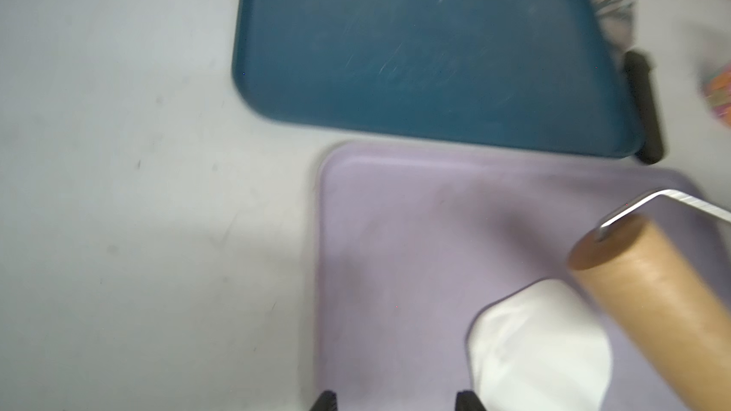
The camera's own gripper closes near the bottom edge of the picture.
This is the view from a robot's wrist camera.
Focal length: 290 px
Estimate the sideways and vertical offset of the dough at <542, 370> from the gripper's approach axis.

Right: 0.101 meters and down: 0.079 meters.

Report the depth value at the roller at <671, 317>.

0.137 meters.

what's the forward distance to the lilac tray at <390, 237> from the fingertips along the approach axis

0.121 meters.

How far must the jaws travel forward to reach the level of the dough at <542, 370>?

0.077 meters.

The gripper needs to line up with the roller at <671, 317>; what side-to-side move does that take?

Right: 0.131 meters.

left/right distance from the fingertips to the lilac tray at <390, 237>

Left: 0.004 meters.

